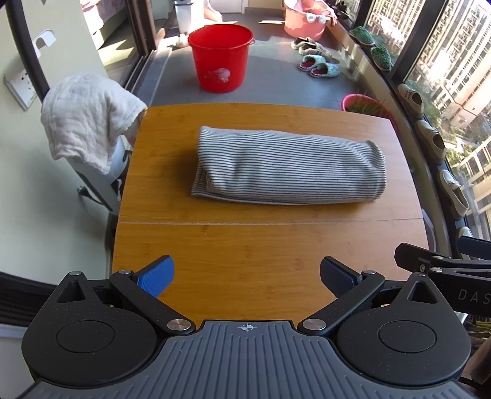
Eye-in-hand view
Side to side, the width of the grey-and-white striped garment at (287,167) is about 12 centimetres.
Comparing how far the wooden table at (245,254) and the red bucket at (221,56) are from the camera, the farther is the red bucket.
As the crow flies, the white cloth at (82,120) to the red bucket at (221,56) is 89 centimetres.
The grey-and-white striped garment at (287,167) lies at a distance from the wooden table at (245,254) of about 15 centimetres.
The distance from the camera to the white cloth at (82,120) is 27 centimetres.
